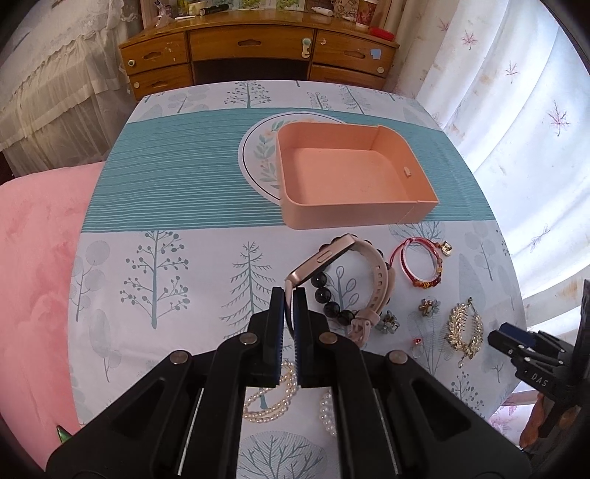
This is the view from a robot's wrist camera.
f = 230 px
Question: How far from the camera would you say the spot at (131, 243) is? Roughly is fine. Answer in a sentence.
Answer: The scene depth at the spot at (131, 243) is 215 mm.

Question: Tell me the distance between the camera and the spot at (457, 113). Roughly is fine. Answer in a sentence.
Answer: The distance from the camera to the spot at (457, 113) is 439 mm.

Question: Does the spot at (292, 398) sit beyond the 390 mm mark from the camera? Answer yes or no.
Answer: No.

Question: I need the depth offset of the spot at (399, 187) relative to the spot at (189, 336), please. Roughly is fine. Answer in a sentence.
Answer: The depth of the spot at (399, 187) exceeds that of the spot at (189, 336) by 107 mm.

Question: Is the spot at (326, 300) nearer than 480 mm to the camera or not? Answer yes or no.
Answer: Yes.

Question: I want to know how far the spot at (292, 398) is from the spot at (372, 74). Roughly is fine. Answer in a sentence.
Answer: As the crow flies, the spot at (292, 398) to the spot at (372, 74) is 1072 mm.

